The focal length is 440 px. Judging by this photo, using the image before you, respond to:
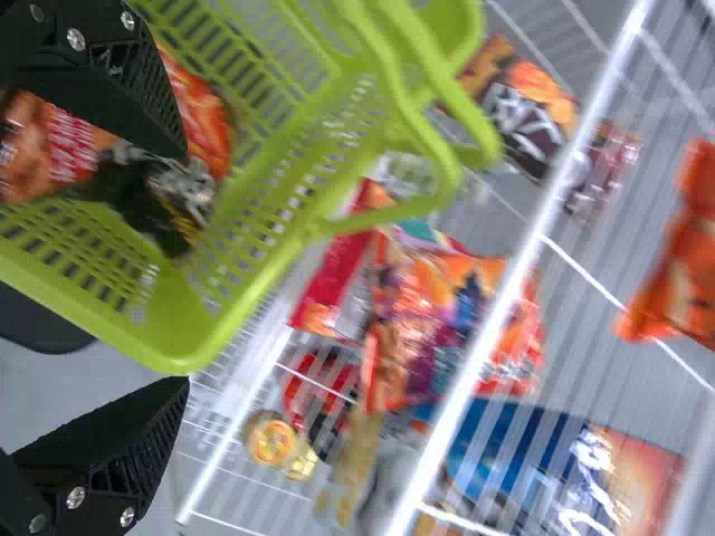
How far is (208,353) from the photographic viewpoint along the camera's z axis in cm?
29.4

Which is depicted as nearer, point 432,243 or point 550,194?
point 550,194

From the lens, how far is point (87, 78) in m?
0.113

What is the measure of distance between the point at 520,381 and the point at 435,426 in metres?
0.258

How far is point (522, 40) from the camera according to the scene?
57.8cm

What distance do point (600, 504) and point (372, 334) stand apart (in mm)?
227

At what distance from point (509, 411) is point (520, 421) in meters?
0.024

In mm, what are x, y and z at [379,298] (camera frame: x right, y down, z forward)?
(16, 32, 426)

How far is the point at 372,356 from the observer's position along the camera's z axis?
421 millimetres

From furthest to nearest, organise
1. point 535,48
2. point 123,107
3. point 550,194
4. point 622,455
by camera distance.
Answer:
point 535,48
point 622,455
point 550,194
point 123,107

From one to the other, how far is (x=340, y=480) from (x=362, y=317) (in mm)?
181

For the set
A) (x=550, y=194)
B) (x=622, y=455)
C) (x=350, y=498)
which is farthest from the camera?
(x=350, y=498)

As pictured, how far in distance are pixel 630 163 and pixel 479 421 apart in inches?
15.19

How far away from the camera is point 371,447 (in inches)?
17.87

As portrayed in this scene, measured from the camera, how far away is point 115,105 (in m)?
0.129

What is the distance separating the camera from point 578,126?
0.867 feet

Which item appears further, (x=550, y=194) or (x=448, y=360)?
(x=448, y=360)

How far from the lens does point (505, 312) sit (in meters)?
0.245

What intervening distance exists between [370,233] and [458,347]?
0.143 m

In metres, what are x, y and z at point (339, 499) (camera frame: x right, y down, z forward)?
(-0.025, 0.247, 0.460)

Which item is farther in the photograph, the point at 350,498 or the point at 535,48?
the point at 535,48

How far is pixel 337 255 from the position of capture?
1.524ft

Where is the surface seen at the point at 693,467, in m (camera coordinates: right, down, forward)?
(0.256, 0.157, 0.338)
